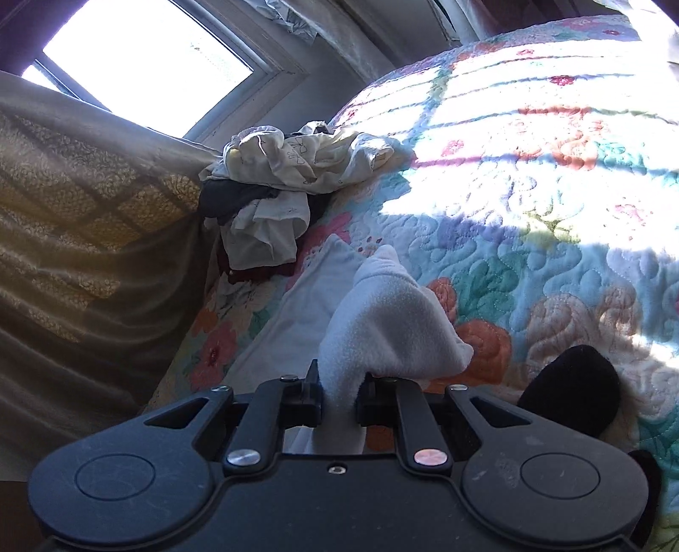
Query: Measure how much further back the surface at 208,83 is relative to the surface at 213,164. [inches] A rough figure will do. Number only.
Result: 17
Query: How far is the surface at 562,101 from where the picture was taken? [inches] A rough figure will do. Number only.
Result: 12
Query: how far between the surface at 562,101 and the surface at 241,231
[inches] A rough figure will do. Number only.
Result: 24
Query: Quick check: how far is the surface at 208,83 from the surface at 213,164? [inches] A rough figure will do. Number only.
Result: 33
Query: Could you check which is nearer to the camera, the surface at 167,123 or the surface at 141,432?
Result: surface at 141,432
